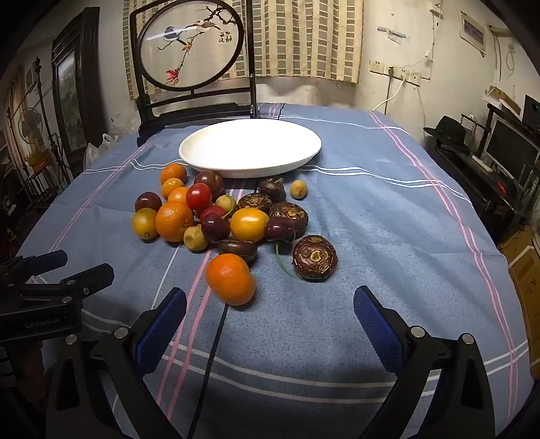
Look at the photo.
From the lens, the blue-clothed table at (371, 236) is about 8 inches away.
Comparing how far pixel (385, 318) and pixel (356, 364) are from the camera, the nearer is pixel (385, 318).
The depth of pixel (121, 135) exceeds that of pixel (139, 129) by 28 inches.
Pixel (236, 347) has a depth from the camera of 5 inches.
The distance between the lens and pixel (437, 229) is 8 inches.
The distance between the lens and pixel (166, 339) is 3 inches.
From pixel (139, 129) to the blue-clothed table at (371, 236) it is 25 inches.
